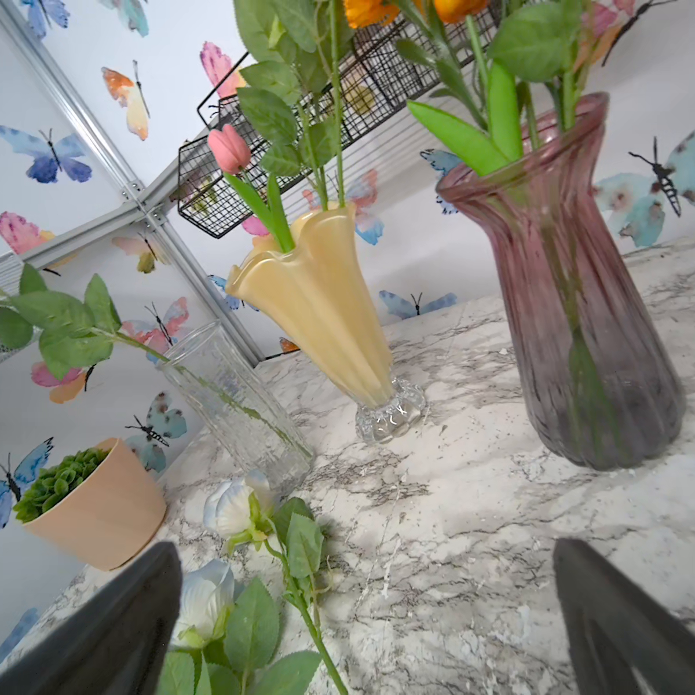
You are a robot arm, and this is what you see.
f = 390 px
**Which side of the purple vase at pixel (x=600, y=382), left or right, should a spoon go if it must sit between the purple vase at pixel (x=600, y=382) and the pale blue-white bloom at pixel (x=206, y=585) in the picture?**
Left.

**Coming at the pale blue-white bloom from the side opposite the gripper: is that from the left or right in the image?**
Left.

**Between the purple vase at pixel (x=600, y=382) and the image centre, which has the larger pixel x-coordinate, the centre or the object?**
The object.

